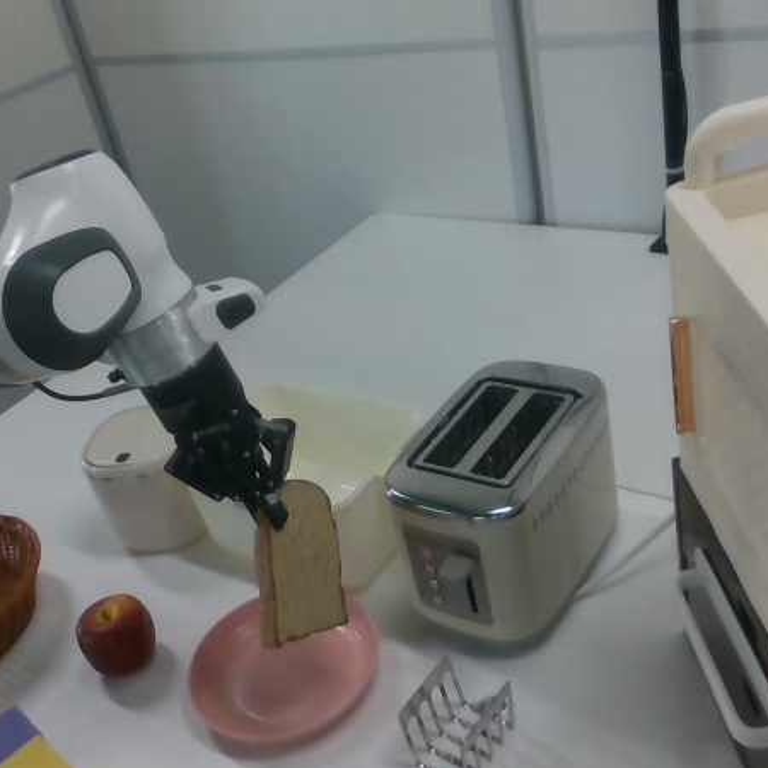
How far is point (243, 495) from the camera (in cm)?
90.4
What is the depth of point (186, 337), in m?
0.81
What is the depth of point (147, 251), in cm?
78.2
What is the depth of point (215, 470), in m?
0.89
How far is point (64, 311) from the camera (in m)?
0.70
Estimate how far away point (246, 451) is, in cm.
87.4
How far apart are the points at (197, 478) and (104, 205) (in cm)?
26.1
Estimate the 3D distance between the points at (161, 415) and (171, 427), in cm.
1.3
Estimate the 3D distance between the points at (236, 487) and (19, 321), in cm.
27.1
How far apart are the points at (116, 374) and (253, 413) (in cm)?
11.7
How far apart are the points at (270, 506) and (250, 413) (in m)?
0.09
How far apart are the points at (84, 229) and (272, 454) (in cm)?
24.3
